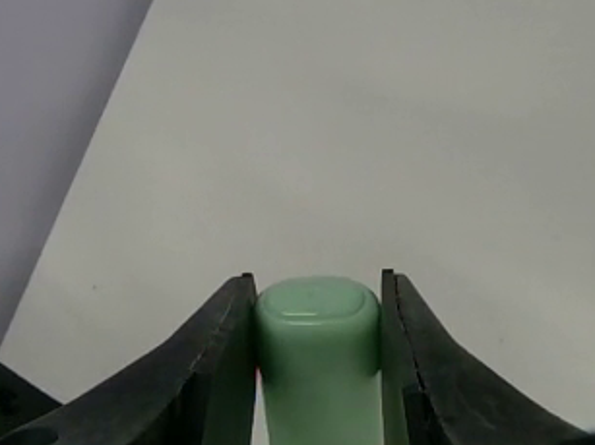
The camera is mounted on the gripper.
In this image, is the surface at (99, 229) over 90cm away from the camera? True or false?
False.

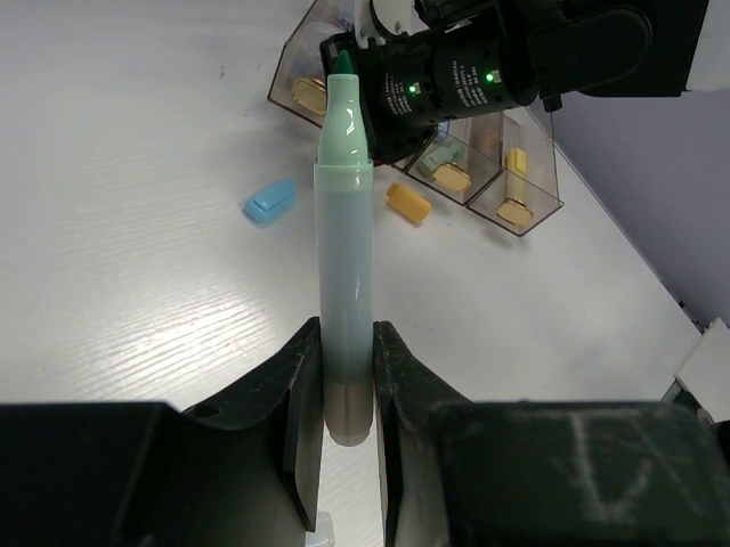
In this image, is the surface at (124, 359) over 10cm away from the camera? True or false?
True.

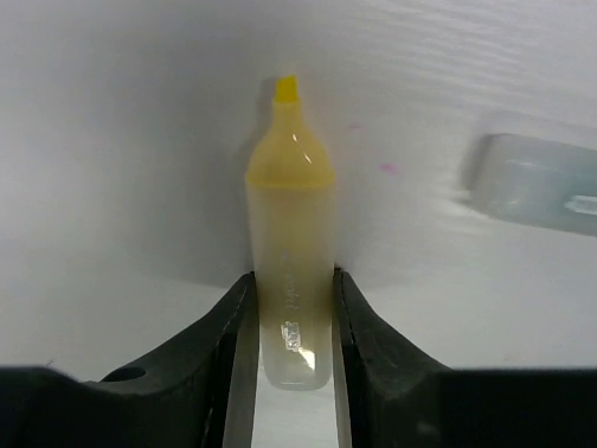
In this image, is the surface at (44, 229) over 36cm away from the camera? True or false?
False.

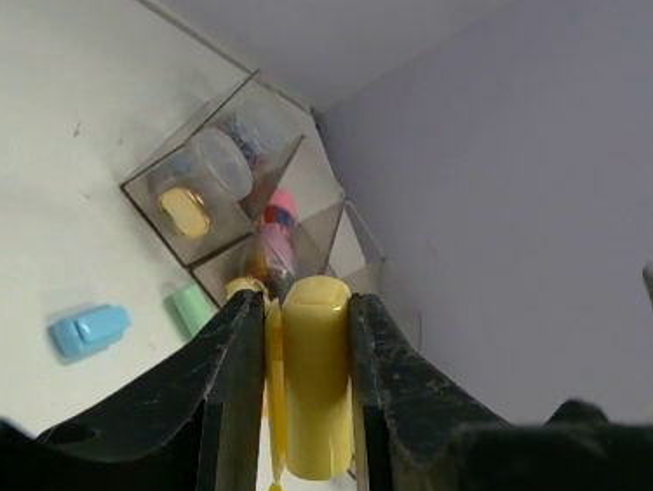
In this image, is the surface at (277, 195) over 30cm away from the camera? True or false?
True.

